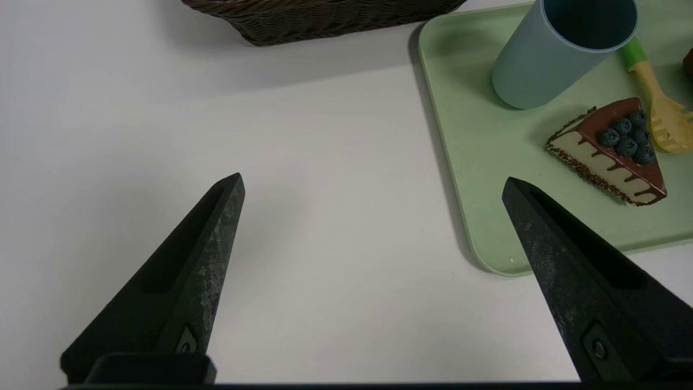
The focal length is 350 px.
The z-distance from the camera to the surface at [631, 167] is 28.7 centimeters.
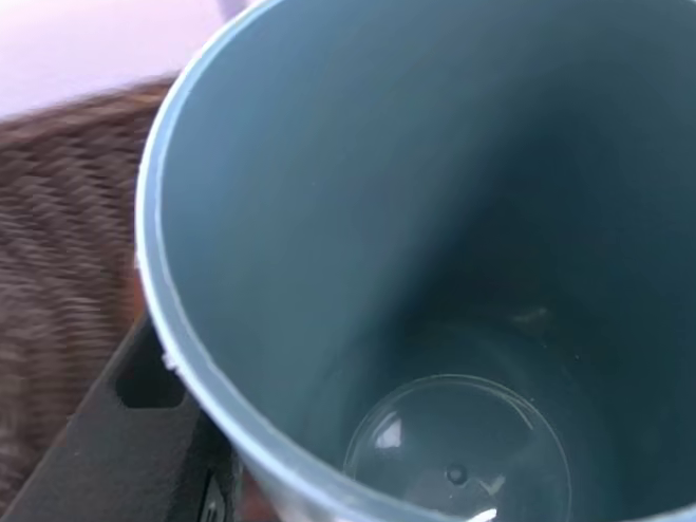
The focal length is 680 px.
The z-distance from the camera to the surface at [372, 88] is 10.7 centimeters.
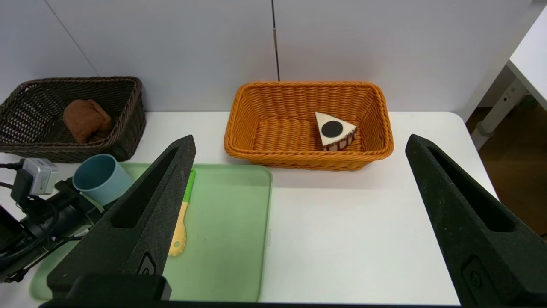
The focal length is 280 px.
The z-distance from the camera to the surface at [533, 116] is 157.3 centimeters.
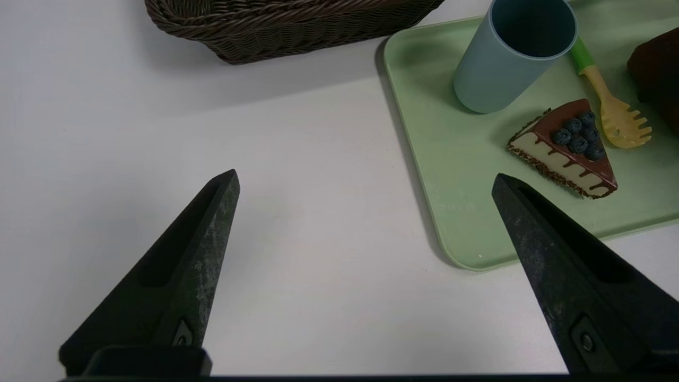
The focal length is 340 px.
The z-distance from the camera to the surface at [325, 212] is 33.4 centimeters.
